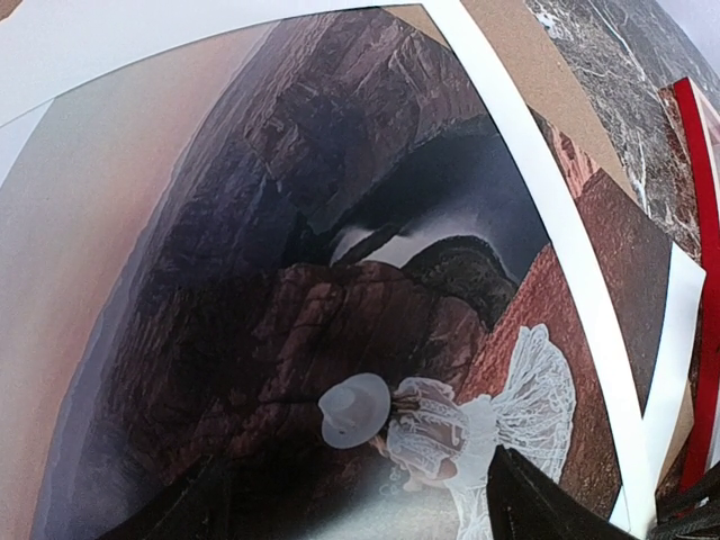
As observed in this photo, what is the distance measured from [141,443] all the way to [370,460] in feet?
0.227

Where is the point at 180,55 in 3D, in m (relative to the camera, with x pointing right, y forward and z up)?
(-0.056, 0.106, 0.071)

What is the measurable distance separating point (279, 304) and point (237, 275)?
0.047ft

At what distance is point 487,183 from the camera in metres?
0.138

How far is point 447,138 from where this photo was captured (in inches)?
5.29

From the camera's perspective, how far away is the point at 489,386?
12.8cm

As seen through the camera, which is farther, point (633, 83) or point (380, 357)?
point (633, 83)

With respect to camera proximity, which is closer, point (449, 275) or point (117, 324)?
point (117, 324)

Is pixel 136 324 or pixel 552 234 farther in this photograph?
pixel 552 234

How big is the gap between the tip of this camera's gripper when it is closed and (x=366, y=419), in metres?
0.022

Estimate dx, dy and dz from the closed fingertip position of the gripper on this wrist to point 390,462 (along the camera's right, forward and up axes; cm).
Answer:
(1.1, 2.1, -0.8)

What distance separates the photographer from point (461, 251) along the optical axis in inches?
5.14

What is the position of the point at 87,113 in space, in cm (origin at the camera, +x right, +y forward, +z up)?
(-8.2, 9.4, 4.9)

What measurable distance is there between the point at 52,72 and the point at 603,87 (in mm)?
282

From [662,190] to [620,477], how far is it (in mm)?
185

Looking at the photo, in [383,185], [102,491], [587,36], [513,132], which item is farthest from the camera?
[587,36]

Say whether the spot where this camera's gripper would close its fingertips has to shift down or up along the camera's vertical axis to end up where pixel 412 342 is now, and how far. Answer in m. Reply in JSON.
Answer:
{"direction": "up", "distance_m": 0.031}

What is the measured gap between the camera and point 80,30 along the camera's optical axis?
0.309ft

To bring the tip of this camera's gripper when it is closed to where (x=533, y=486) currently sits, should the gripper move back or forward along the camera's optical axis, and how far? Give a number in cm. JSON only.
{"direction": "back", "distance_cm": 2.4}

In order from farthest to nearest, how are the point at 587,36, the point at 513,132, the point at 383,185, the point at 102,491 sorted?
the point at 587,36
the point at 513,132
the point at 383,185
the point at 102,491

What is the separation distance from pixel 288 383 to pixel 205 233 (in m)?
0.049

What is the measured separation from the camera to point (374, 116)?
0.126m

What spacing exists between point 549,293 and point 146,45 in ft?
0.579

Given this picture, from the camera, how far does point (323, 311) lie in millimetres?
112

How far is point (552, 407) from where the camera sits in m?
0.138

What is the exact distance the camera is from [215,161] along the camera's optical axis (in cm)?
10.7

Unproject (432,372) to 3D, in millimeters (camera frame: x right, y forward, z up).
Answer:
(27, 121, -33)
